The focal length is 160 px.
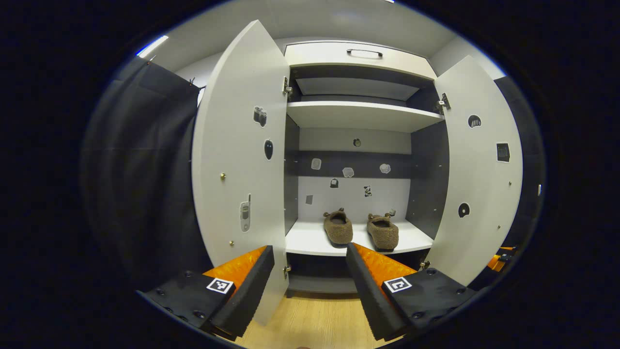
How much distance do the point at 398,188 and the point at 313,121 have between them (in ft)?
1.575

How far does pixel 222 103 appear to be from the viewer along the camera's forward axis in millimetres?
142

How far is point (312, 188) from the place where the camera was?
0.657 m

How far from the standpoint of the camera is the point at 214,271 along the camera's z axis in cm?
7.6

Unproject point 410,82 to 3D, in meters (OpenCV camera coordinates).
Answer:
(0.383, -0.403, 0.385)

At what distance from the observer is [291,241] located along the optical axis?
1.433 feet

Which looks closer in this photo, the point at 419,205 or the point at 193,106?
the point at 419,205

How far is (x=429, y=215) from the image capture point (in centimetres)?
40.0

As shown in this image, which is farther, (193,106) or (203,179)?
(193,106)

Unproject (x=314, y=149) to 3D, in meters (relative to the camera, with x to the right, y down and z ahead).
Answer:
(0.022, -0.130, 0.639)

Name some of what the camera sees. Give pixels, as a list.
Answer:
- shoe cabinet (358, 58)

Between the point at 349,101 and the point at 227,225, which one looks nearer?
the point at 227,225

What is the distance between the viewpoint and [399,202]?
60.2 cm

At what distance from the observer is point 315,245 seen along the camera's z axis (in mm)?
408

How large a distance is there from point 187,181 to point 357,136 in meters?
0.975

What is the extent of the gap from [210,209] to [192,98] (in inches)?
47.10

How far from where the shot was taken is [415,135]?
0.526 meters

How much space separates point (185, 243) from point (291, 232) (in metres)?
0.737
